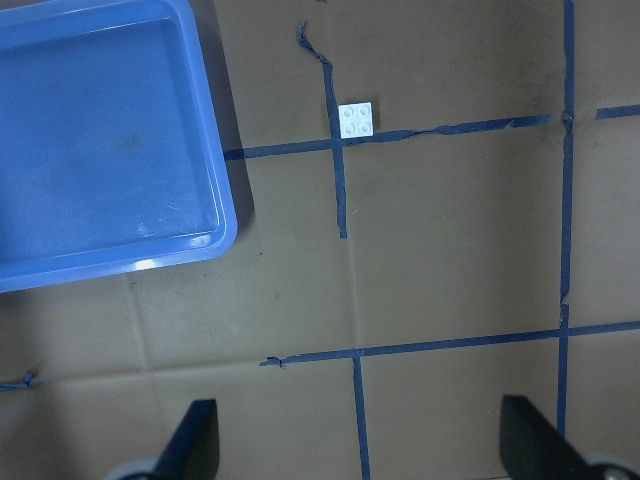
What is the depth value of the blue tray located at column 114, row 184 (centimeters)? 49.0 centimeters.
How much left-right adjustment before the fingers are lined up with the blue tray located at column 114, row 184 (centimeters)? 23.4 centimeters left.
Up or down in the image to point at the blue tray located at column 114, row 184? Up.
